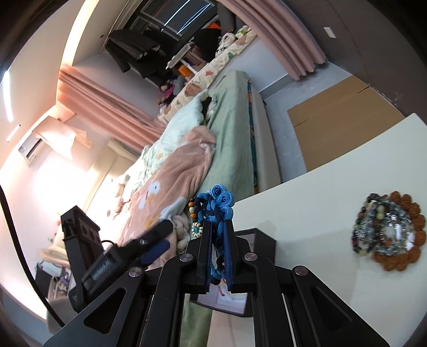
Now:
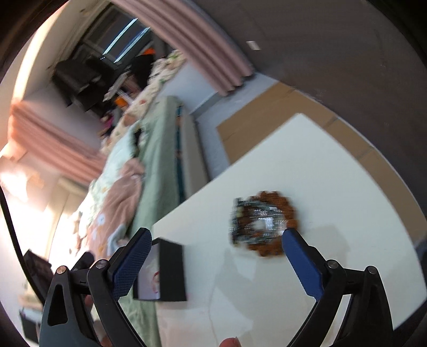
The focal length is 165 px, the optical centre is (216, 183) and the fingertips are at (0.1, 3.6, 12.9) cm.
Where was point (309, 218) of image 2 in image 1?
out of view
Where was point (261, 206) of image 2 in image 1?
[397, 209]
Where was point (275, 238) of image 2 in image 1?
[403, 251]
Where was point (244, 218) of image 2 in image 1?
[380, 221]
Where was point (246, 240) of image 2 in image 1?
[382, 250]
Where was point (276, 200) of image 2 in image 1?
[409, 206]
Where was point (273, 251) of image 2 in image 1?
[400, 266]
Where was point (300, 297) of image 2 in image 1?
out of view
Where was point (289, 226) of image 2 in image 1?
[418, 238]
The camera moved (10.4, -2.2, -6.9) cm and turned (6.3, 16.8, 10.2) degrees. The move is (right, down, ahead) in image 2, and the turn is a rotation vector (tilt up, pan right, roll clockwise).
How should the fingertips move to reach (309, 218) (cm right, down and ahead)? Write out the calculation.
Match in image 1: out of view, so can't triangulate
Estimated depth ~ 17.8 cm
Right of the camera ~ 11.6 cm
Down from the camera ~ 4.3 cm
Offset = (right, down, depth) - fingertips = (11.6, 4.3, 17.8) - (0.1, 3.6, 12.9) = (11.5, 0.7, 4.9) cm
Is that point where the fingertips would close? no
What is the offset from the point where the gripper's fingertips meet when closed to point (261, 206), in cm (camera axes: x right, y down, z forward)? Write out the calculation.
Match in image 1: (397, 209)
Lens distortion: too large to triangulate
Estimated depth ~ 21.4 cm
Right of the camera ~ 6.1 cm
Down from the camera ~ 3.0 cm
Offset = (right, down, depth) - fingertips = (6.1, 3.0, 21.4) - (0.1, 3.6, 12.9) = (6.0, -0.6, 8.5) cm
Is that point where the fingertips would close? no
